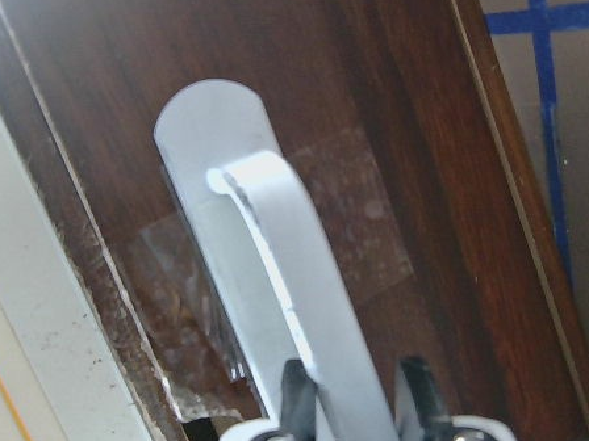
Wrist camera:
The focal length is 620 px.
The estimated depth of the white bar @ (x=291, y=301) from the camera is 13.5 centimetres.
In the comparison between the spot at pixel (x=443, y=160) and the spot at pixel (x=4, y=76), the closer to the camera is the spot at pixel (x=4, y=76).
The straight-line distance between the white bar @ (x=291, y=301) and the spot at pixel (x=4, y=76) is 14.8 centimetres.
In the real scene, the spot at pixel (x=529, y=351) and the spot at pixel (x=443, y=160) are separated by 10.1 centimetres, point to point.
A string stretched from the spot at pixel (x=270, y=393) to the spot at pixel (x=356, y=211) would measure 10.7 centimetres.
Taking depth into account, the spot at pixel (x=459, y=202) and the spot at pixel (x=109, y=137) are 15.2 centimetres apart.
